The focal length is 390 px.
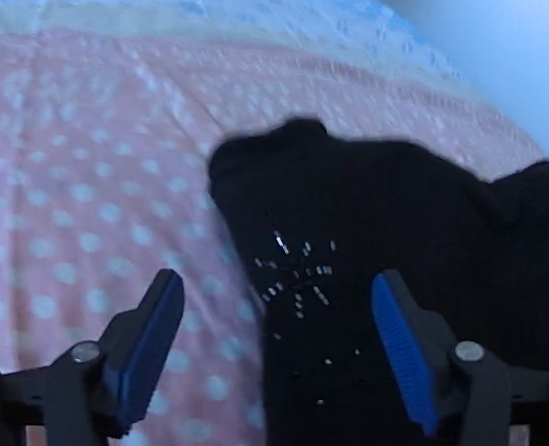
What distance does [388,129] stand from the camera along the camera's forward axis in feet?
1.09

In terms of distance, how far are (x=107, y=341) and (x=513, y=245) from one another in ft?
0.75

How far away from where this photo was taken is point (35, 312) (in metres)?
0.13

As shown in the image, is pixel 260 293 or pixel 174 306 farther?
pixel 260 293

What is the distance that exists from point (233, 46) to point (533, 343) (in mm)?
357

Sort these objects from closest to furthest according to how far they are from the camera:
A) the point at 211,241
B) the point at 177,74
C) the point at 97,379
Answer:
the point at 97,379 < the point at 211,241 < the point at 177,74

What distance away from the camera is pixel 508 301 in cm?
18.8

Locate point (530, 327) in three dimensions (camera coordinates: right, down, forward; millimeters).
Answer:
(149, 66, 184)

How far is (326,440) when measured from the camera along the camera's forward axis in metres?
0.13

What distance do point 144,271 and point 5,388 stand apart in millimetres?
99

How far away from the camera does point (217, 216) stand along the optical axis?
19.2cm

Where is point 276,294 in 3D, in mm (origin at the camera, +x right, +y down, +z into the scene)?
(1, 29, 153)

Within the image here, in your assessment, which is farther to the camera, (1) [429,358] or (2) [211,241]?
(2) [211,241]

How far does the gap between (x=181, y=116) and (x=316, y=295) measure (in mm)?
151

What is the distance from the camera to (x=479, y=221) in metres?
0.20

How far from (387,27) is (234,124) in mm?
556

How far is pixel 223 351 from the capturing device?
0.497 feet

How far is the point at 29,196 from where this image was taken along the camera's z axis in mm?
163

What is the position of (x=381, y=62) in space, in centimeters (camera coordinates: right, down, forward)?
(15.1, -22.1, 48.8)

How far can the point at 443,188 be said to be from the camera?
0.649ft

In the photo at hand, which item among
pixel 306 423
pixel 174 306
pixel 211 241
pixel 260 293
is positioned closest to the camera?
pixel 174 306

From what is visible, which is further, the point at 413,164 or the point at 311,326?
the point at 413,164

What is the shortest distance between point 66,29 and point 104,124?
0.14m
